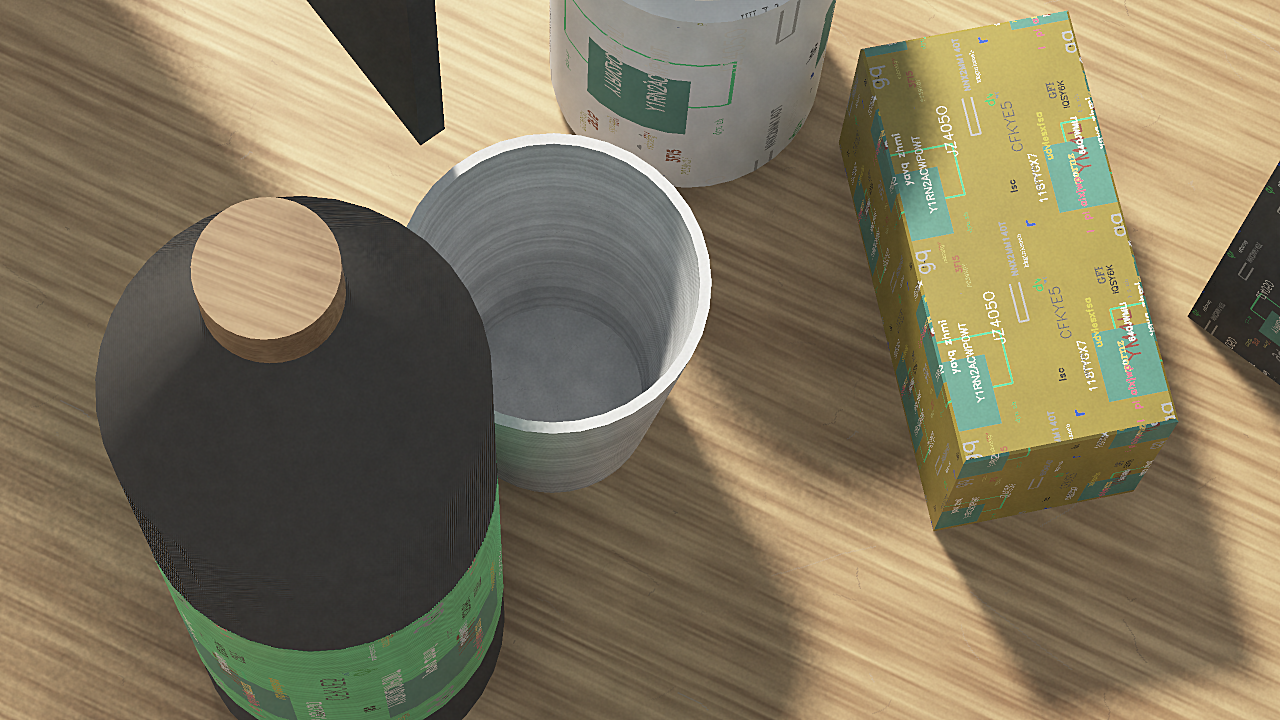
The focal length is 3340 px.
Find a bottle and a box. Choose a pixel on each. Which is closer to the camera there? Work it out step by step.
Bottle: at (313, 460), depth ≈ 70.4 cm
Box: at (1003, 271), depth ≈ 92.0 cm
Comparison: 70.4 < 92.0
Closer to the camera: bottle
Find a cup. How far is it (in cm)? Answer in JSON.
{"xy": [572, 296], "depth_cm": 98.0}
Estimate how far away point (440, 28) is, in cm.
101.8
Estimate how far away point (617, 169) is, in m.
0.899
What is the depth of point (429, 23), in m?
0.814
